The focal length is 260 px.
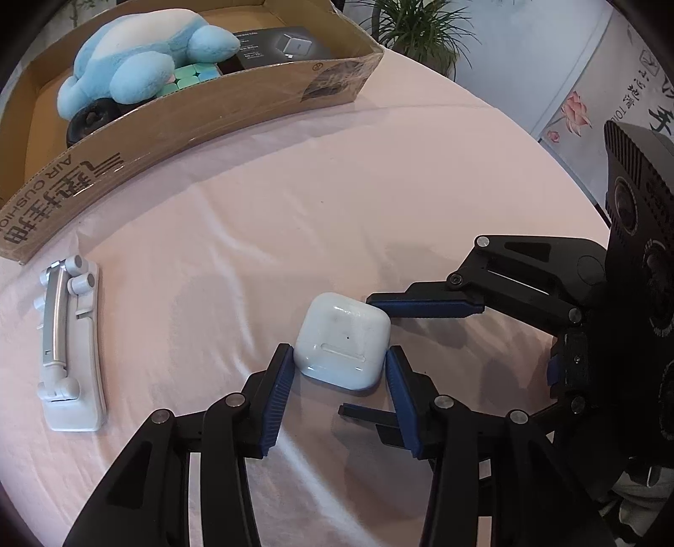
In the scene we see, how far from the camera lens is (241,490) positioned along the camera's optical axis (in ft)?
0.14

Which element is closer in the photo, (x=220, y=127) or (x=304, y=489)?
(x=304, y=489)

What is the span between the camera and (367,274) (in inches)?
6.33

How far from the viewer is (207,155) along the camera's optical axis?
182 mm

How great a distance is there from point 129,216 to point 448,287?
218 mm

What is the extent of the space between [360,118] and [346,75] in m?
0.06

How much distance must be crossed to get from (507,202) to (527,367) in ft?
0.60

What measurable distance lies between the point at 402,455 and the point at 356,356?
2.53 inches

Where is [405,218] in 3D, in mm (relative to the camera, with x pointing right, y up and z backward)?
(52, 49, -189)

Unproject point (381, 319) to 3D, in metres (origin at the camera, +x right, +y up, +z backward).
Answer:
(0.023, -0.019, -0.130)

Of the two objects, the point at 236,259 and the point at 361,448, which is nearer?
the point at 361,448

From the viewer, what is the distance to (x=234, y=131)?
203 mm

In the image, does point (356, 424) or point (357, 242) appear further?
point (357, 242)

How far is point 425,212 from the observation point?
19.7 centimetres

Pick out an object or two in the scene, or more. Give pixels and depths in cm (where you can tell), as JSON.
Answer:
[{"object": "blue plush turtle", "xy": [139, 59]}, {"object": "white folding phone stand", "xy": [70, 341]}, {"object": "dark product box", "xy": [274, 46]}, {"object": "cardboard box", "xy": [177, 114], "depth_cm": 14.6}, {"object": "white earbud case", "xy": [342, 340], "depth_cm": 12.5}]

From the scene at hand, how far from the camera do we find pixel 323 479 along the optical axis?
0.10 meters

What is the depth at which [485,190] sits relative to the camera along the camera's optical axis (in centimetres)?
23.4

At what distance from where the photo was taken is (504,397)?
0.457 ft
